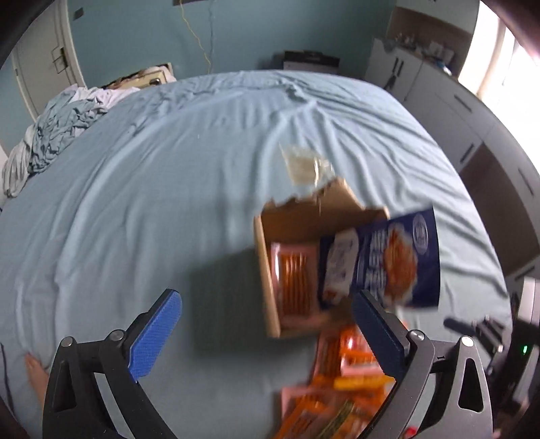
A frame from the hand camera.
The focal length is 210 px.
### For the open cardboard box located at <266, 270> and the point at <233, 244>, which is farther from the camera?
the point at <233, 244>

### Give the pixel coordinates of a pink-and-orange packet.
<293, 280>

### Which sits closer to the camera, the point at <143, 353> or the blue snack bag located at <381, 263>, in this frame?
the point at <143, 353>

